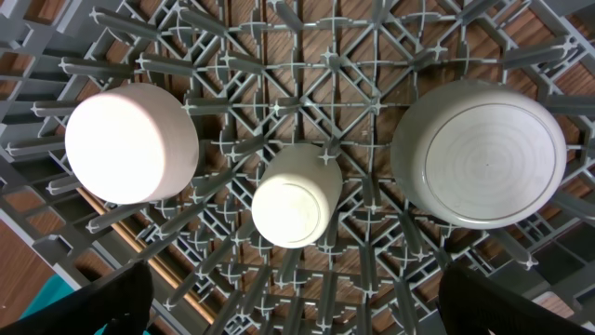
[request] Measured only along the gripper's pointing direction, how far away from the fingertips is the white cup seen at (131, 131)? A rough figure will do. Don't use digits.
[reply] one hundred sixty-nine millimetres
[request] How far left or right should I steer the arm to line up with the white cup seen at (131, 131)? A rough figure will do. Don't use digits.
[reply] left by one hundred thirty-nine millimetres
